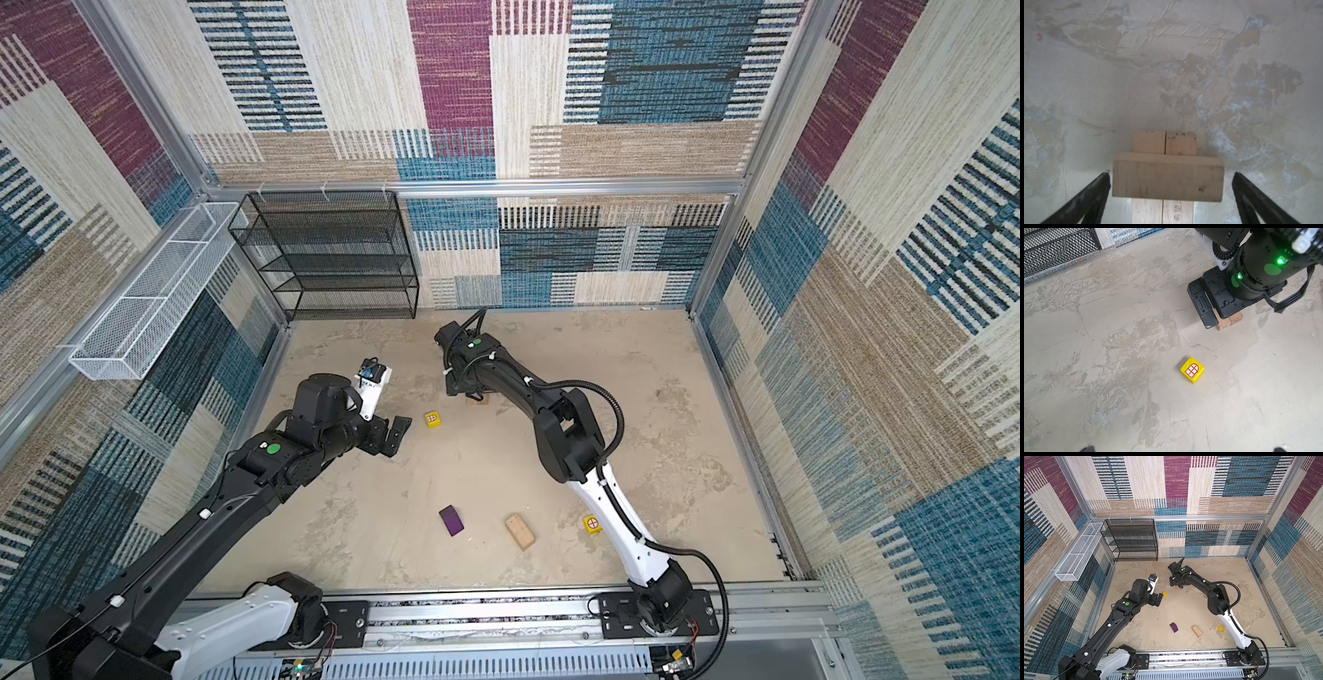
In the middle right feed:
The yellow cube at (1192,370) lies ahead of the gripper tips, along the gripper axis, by 7.0 inches.
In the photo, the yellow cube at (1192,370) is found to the right of the gripper.
